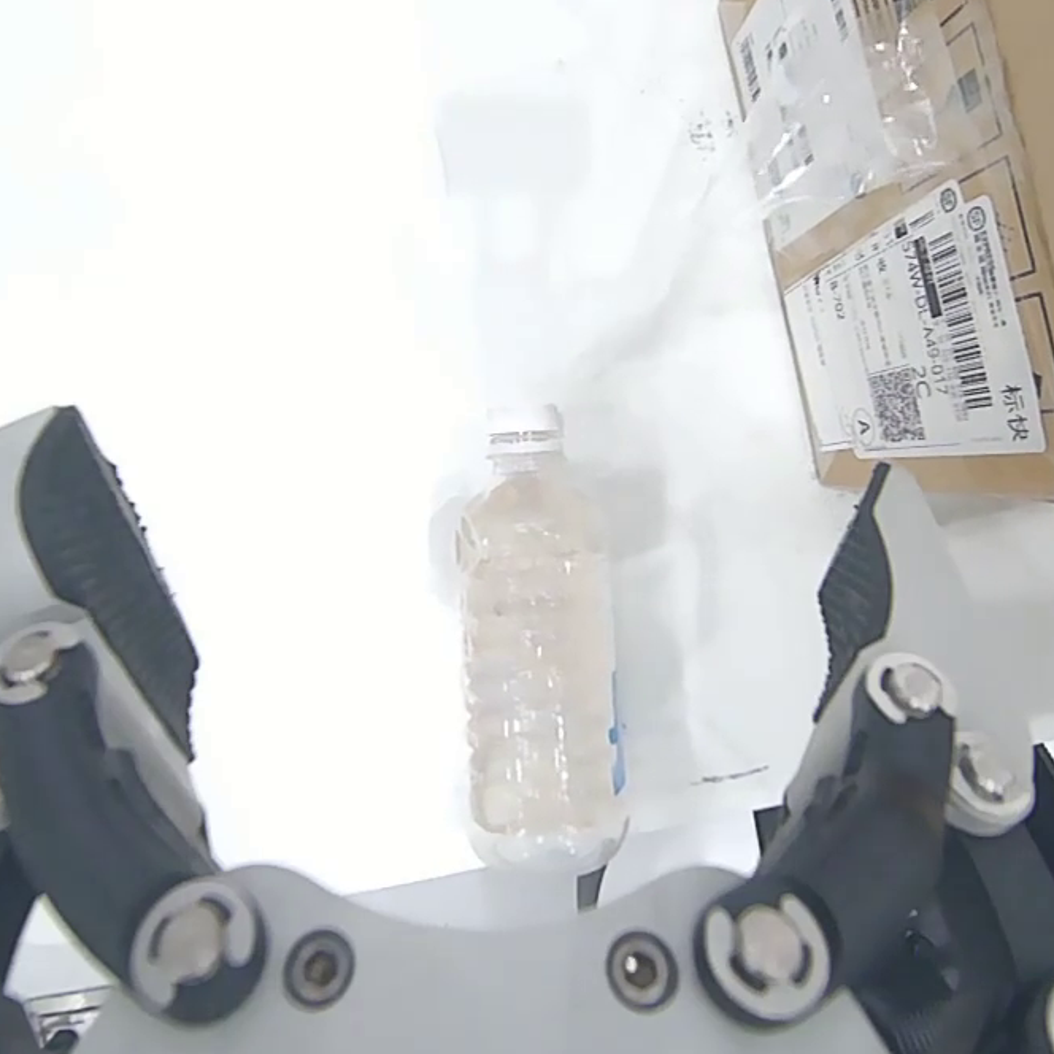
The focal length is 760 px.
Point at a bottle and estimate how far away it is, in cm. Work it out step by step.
Position in the image: (534, 557)
Edge pixels: (529, 409), (550, 867)
Size in pixels = √((550 − 529)² + (867 − 409)²) = 458 px
Physical size ≈ 17.4 cm
Depth = focal length × physical size ÷ size in pixels = 760 × 17.4 ÷ 458 = 28.9 cm
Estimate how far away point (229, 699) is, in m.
0.336
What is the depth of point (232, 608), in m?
0.337
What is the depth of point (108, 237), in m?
0.338
